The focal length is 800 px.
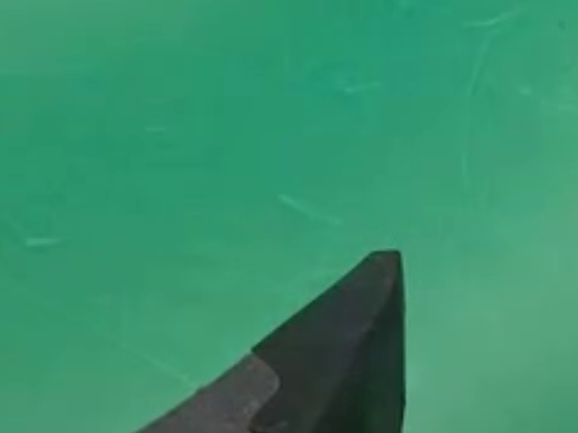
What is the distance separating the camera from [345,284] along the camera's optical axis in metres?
0.097

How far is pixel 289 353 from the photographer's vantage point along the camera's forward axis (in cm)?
7.8

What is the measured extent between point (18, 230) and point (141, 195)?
2.8cm

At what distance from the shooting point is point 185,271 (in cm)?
19.5

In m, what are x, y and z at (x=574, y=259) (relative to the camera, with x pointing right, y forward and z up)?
(0.079, 0.212, -0.012)

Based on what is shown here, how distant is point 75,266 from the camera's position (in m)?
0.192

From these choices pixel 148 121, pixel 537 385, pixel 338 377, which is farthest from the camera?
pixel 148 121

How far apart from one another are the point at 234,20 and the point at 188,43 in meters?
0.017

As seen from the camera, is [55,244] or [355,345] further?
[55,244]

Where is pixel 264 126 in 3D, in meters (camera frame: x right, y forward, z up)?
(-0.006, 0.223, 0.025)

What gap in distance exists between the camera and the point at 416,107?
0.235 m

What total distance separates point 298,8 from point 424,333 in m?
0.114

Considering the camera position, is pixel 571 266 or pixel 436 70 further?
pixel 436 70

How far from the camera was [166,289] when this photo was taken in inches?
7.57

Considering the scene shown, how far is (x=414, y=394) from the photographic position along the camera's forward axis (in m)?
0.185

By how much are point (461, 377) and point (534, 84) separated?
107 mm

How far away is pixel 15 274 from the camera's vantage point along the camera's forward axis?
19.0cm

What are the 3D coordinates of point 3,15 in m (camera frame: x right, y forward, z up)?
(-0.077, 0.231, 0.056)

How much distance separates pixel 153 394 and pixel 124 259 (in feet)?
0.110

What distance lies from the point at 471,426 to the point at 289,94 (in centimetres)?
10.5

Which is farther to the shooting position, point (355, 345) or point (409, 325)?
point (409, 325)

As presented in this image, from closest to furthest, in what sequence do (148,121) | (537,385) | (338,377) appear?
(338,377) → (537,385) → (148,121)

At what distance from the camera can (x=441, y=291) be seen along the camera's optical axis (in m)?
0.201
